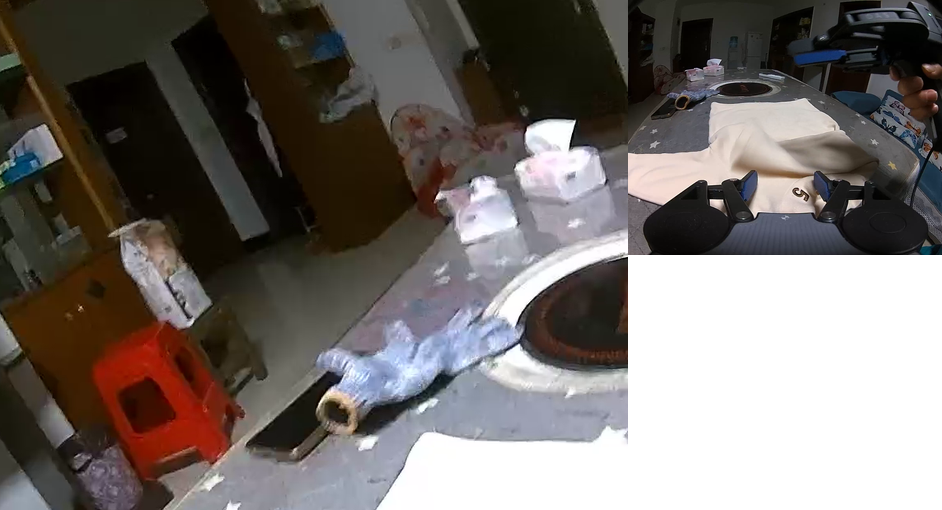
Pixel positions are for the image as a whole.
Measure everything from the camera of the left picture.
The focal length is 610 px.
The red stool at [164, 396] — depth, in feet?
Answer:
Around 6.7 feet.
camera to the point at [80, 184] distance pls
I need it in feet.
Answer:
Around 8.1 feet.
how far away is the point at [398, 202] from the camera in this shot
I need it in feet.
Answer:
Around 14.2 feet.
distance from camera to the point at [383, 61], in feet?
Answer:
Around 14.0 feet.
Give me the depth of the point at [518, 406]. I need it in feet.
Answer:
Around 1.4 feet.
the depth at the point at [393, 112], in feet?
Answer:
Around 14.4 feet.
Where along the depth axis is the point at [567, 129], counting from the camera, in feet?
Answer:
Around 2.7 feet.
